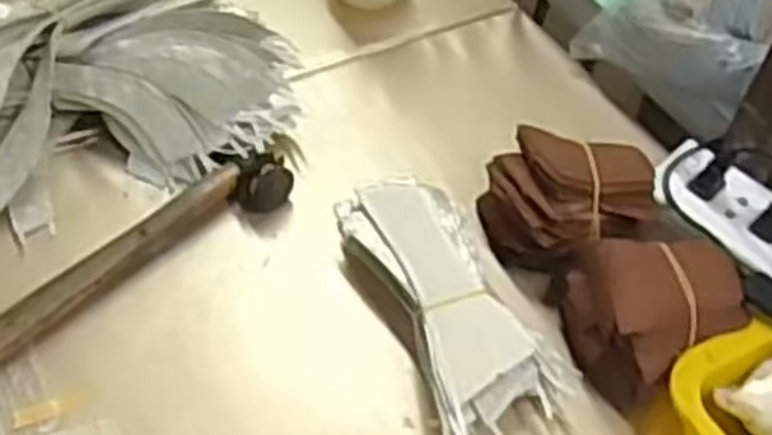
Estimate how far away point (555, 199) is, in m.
0.63
